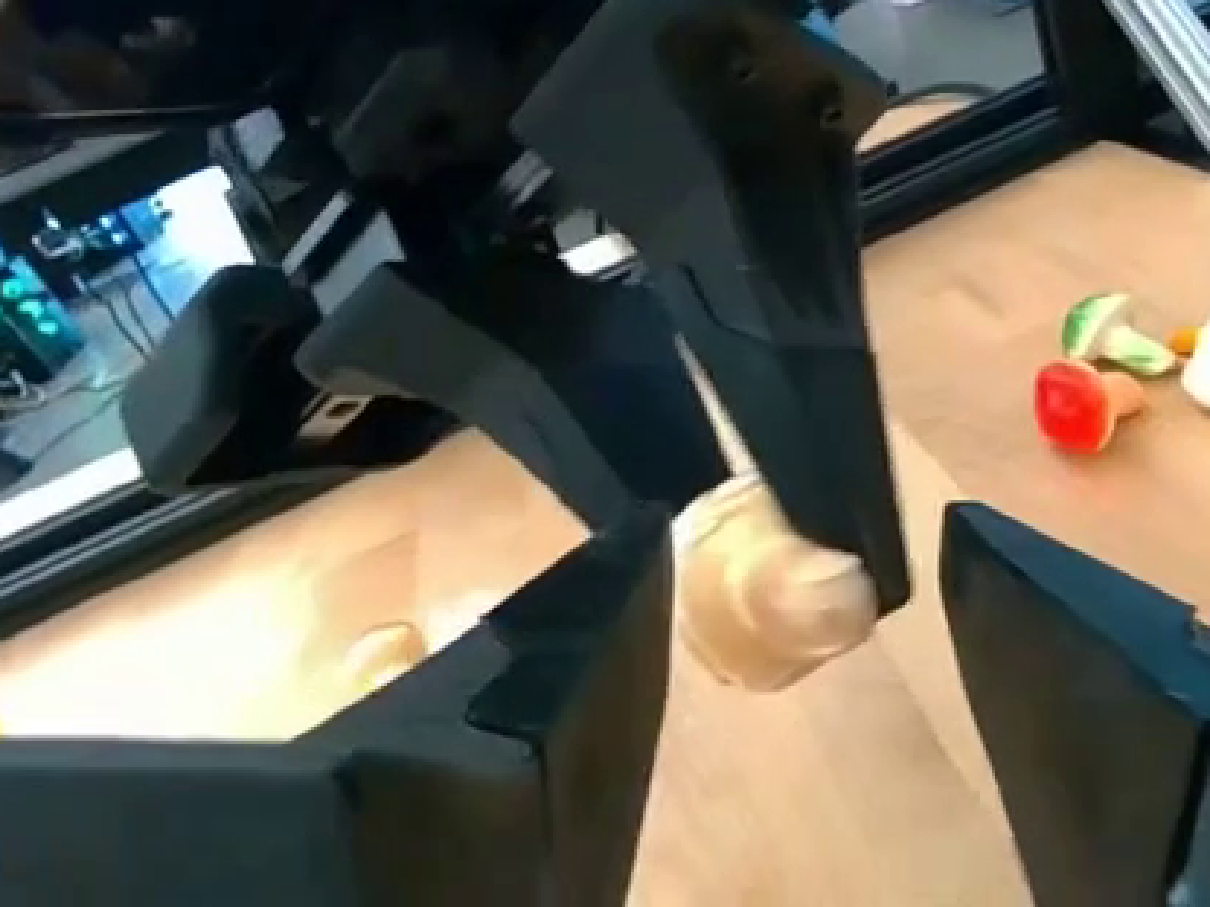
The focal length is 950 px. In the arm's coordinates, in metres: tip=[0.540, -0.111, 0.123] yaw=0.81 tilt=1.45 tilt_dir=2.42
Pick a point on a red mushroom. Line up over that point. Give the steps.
Red mushroom: at (1083, 396)
Spot straight below the gripper: (833, 592)
Offset right in the picture ≈ 0.068 m
Offset up in the picture ≈ 0.164 m
Picture right, in the arm's axes = (cos(yaw), sin(yaw)) = (cos(0.81), sin(0.81)) = (0.689, 0.724)
Picture up, in the arm's axes = (-sin(yaw), cos(yaw)) = (-0.724, 0.689)
Move = offset right × picture right + offset up × picture up = 0.068 × (0.689, 0.724) + 0.164 × (-0.724, 0.689) = (-0.072, 0.162) m
Target = tip + move = (0.540, -0.111) + (-0.072, 0.162) = (0.468, 0.051) m
Length of the move = √((-0.072)² + 0.162²) = 0.177 m
Lined up to begin with (within 0.02 m)? 0.177 ≥ 0.02, so no
